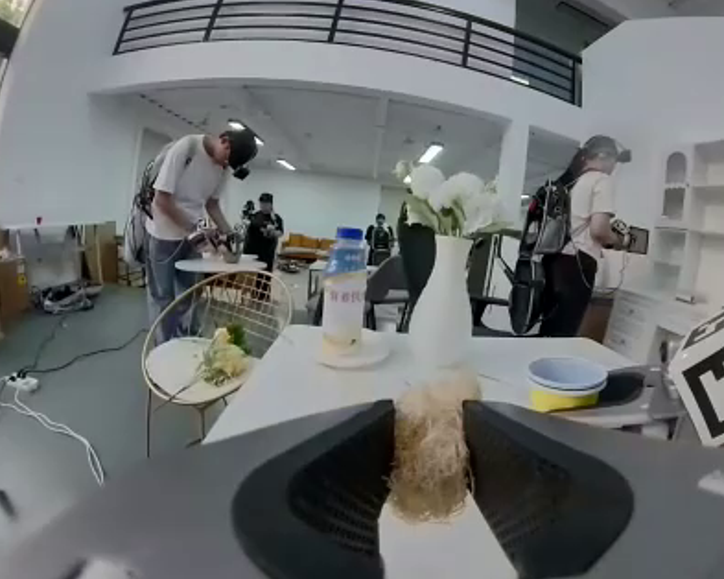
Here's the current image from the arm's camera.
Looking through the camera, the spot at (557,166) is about 347.6 cm away.
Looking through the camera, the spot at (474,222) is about 32.5 cm away.
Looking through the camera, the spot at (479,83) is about 233.3 cm away.
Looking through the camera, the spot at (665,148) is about 118.5 cm away.
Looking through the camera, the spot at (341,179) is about 565.8 cm away.
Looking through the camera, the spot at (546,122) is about 237.5 cm away.
